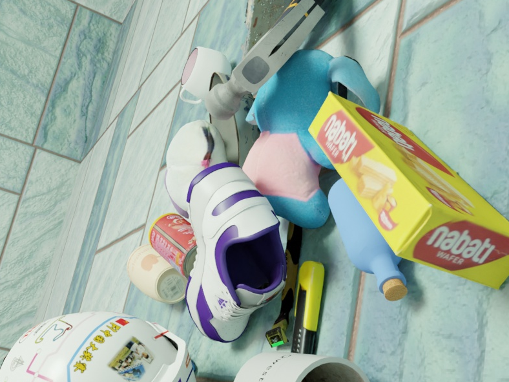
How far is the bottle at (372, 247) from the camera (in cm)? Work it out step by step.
Edges: (328, 191), (405, 296)
Actual size across the line of sight ≈ 11.1 cm
Size in the image = sqrt((405 - 328)^2 + (296 - 191)^2) = 130 px
Focal length ≈ 590 px
Depth = focal length * actual size / size in the image = 590 * 11.1 / 130 = 50.4 cm
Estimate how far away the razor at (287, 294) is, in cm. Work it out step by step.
Edges: (295, 224), (275, 346)
Actual size across the line of sight ≈ 13.4 cm
Size in the image = sqrt((295 - 275)^2 + (346 - 224)^2) = 124 px
Depth = focal length * actual size / size in the image = 590 * 13.4 / 124 = 63.8 cm
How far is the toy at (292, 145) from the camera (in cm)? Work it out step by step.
Edges: (352, 58), (277, 214)
Actual size across the line of sight ≈ 19.3 cm
Size in the image = sqrt((352 - 277)^2 + (214 - 58)^2) = 173 px
Depth = focal length * actual size / size in the image = 590 * 19.3 / 173 = 65.8 cm
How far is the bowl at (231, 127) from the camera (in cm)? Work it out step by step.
Edges: (223, 73), (240, 166)
Actual size across the line of sight ≈ 13.4 cm
Size in the image = sqrt((240 - 223)^2 + (166 - 73)^2) = 95 px
Depth = focal length * actual size / size in the image = 590 * 13.4 / 95 = 83.2 cm
